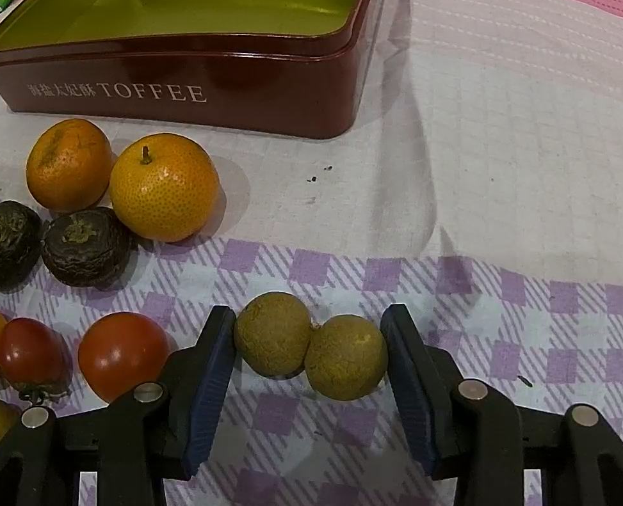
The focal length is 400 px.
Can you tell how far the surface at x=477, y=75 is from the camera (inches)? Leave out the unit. 6.9
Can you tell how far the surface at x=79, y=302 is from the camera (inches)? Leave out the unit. 5.5
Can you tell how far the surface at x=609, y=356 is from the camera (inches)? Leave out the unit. 4.6
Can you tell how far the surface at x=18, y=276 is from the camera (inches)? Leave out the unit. 5.5
